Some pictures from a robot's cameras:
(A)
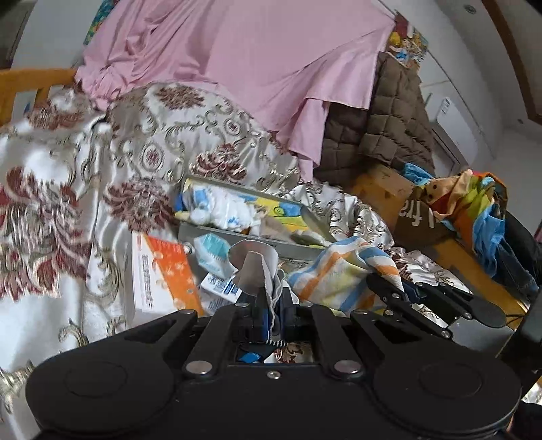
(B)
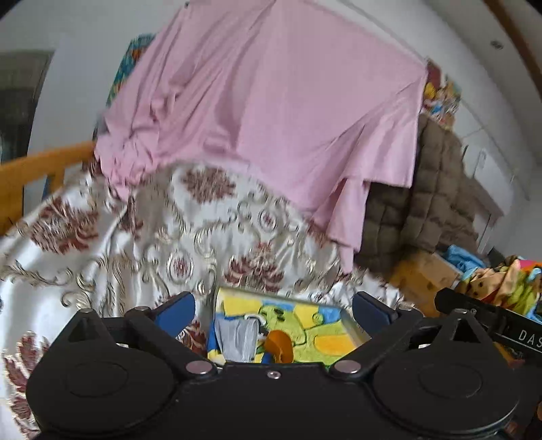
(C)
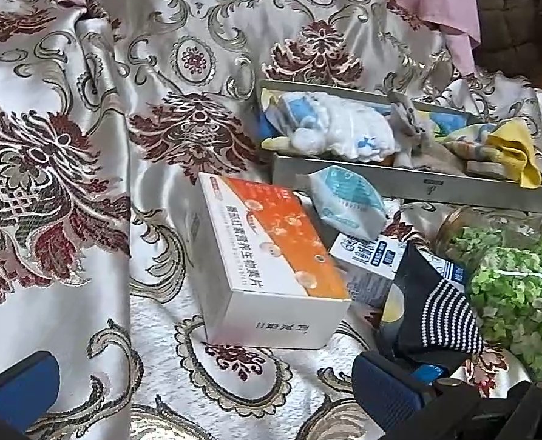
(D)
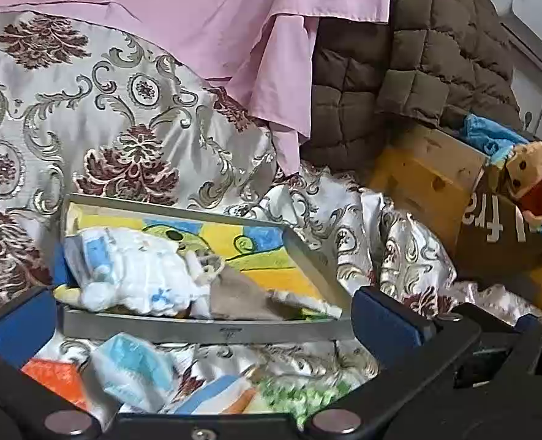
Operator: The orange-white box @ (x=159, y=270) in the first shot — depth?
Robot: 26.2 centimetres
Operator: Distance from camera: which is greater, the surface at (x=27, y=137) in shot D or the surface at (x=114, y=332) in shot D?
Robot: The surface at (x=27, y=137) in shot D
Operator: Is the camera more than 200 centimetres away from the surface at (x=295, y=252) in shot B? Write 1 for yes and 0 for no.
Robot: 0
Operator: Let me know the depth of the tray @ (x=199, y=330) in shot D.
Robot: 45.1 centimetres
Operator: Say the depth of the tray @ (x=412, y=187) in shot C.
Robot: 45.8 centimetres
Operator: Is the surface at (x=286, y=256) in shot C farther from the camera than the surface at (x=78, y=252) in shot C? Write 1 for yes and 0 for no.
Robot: 1
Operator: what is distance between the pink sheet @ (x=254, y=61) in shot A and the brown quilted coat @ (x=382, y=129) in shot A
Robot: 64.9 centimetres
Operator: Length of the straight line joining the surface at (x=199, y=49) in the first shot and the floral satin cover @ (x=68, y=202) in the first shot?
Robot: 96.0 centimetres
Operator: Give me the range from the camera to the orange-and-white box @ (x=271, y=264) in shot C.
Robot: 26.4 centimetres
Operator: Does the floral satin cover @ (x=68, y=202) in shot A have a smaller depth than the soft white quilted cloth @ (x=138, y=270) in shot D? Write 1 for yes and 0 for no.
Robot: 1
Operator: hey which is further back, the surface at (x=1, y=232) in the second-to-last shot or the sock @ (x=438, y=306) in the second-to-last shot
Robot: The sock @ (x=438, y=306) in the second-to-last shot
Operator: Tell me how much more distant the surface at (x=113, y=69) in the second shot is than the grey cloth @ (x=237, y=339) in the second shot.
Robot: 40.2 centimetres
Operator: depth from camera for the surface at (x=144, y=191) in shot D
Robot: 68.2 centimetres
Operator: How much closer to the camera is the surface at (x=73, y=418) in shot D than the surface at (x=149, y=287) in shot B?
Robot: 38.8 centimetres
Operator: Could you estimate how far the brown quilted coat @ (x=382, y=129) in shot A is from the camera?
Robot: 80.0 centimetres
